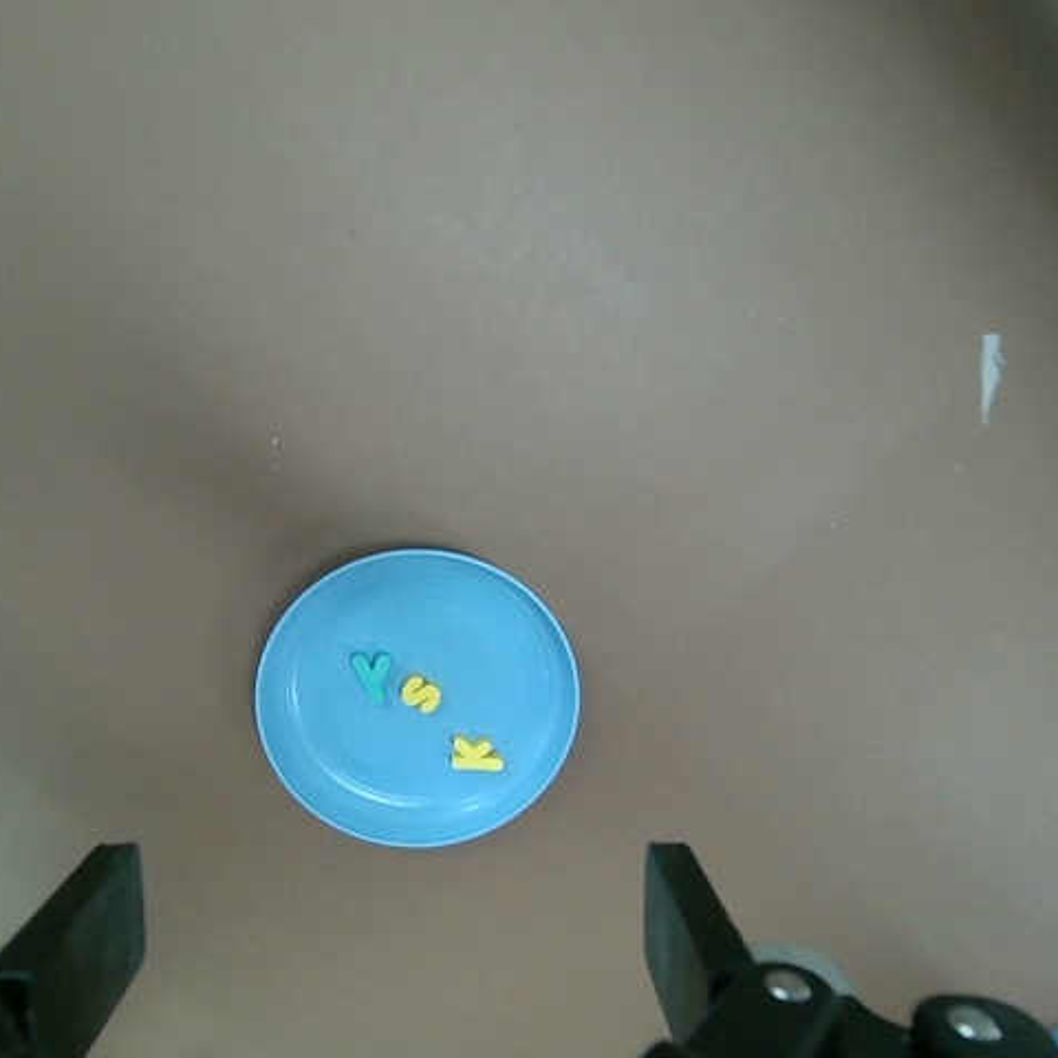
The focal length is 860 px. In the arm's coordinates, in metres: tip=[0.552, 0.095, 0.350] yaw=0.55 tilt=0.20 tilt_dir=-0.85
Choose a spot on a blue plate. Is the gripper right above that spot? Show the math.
Blue plate: at (419, 699)
Going straight down, the gripper lands at: (409, 472)
Gap right in the picture ≈ 0.002 m
Gap up in the picture ≈ -0.143 m
Picture right, in the arm's axes = (cos(yaw), sin(yaw)) = (cos(0.55), sin(0.55)) = (0.853, 0.523)
Picture up, in the arm's axes = (-sin(yaw), cos(yaw)) = (-0.523, 0.853)
Move = gap right · picture right + gap up · picture up = 0.002 · (0.853, 0.523) + (-0.143) · (-0.523, 0.853) = (0.076, -0.121) m
Target = tip + move = (0.552, 0.095) + (0.076, -0.121) = (0.628, -0.026) m
Distance to move = √(0.076² + (-0.121)²) = 0.143 m
Lined up (within 0.02 m)? 0.143 ≥ 0.02, so no
